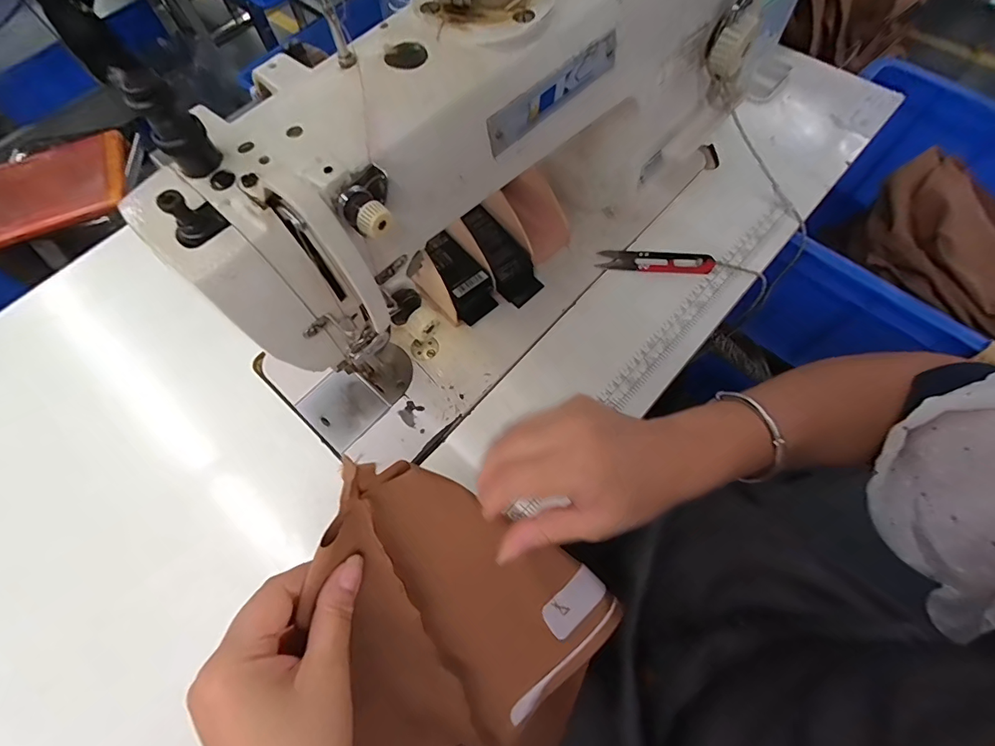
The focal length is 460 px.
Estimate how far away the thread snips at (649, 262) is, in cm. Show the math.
Edge pixels: (599, 256), (717, 262)
Real size: about 11.2 cm
Size in pixels = sqrt((717 - 599)^2 + (262 - 256)^2) = 118 px
Depth = focal length * real size / size in pixels = 460 * 11.2 / 118 = 43.7 cm
